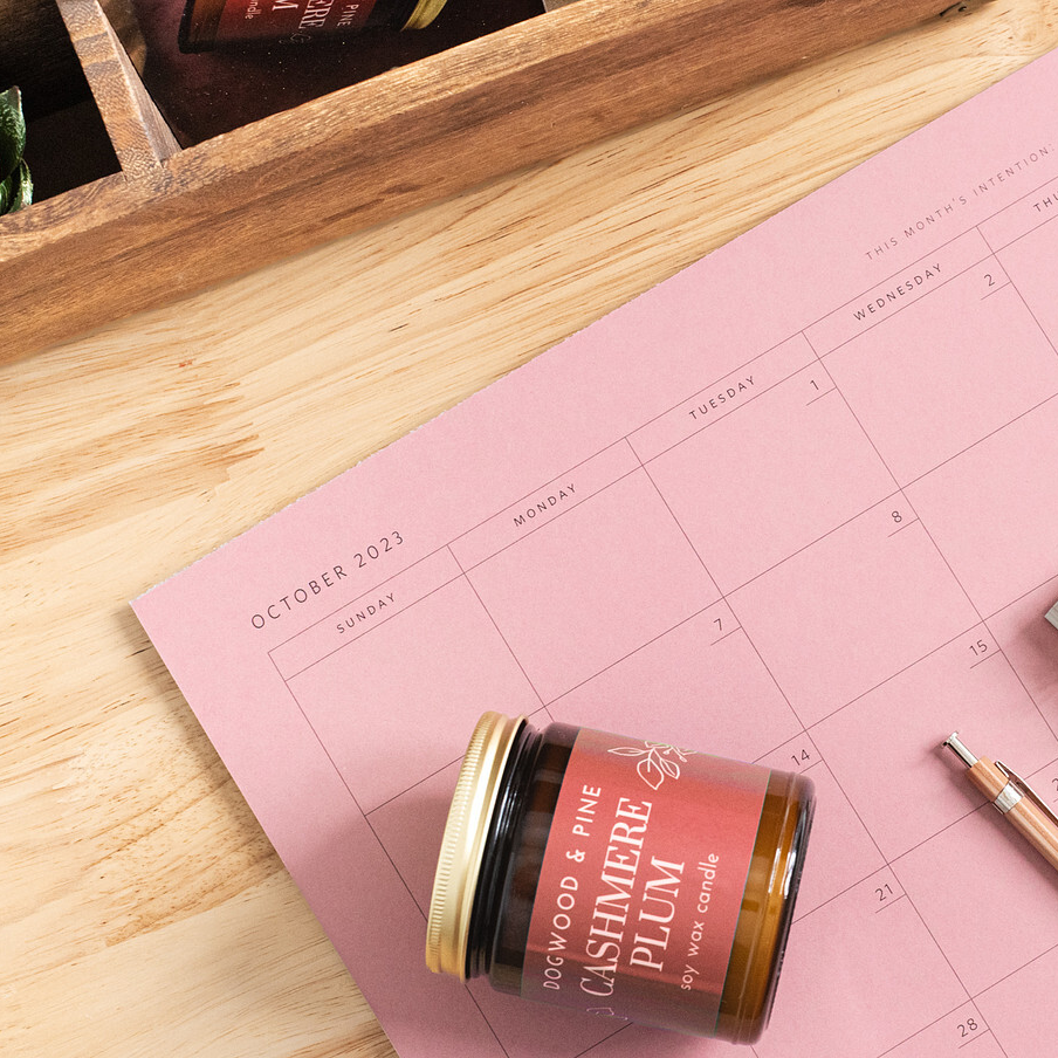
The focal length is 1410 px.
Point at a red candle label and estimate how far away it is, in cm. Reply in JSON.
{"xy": [644, 880], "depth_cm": 37.0}
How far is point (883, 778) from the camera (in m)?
0.435
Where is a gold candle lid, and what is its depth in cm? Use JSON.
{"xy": [466, 840], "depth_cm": 36.3}
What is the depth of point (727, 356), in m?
0.439
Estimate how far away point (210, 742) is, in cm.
43.0
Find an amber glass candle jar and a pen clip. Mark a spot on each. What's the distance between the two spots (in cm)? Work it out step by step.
Amber glass candle jar: pixel (620, 876), depth ~ 37.0 cm
Pen clip: pixel (1046, 810), depth ~ 43.5 cm
Gap in the image plane ~ 12.7 cm
Depth gap = 43.5 - 37.0 = 6.5 cm
Distance = sqrt(gap in the image plane**2 + depth gap**2) = sqrt(12.7**2 + 6.5**2) = 14.3 cm
